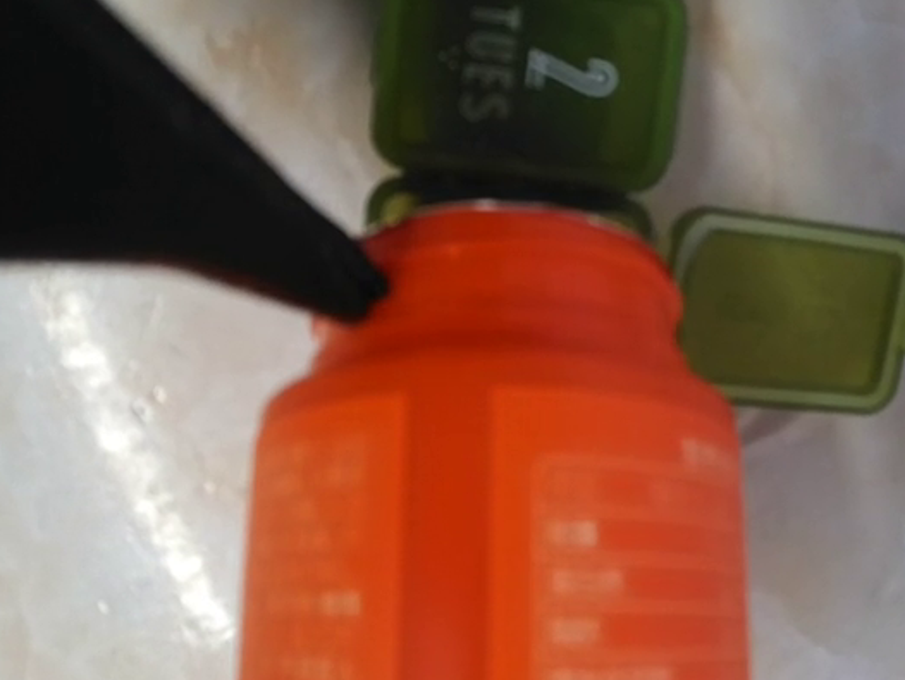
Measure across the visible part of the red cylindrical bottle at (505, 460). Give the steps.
True span ≈ 4.5 cm
Opposite edges: (257, 460), (738, 460)
Span in the image = 738 - 257 = 481 px
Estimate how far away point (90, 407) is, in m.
0.14
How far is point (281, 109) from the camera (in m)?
0.13
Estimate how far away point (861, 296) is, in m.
0.12
